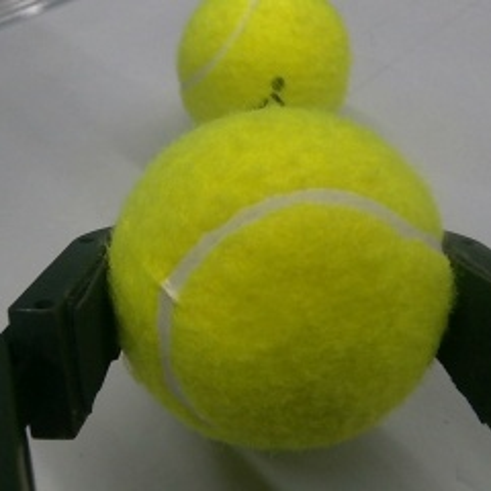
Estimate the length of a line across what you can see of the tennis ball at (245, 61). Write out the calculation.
Real size ~ 6.1 cm
Edges: (179, 61), (348, 61)
Size in the image = 348 - 179 = 169 px
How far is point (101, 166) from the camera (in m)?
0.189
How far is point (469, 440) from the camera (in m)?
0.115
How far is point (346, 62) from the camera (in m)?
0.160
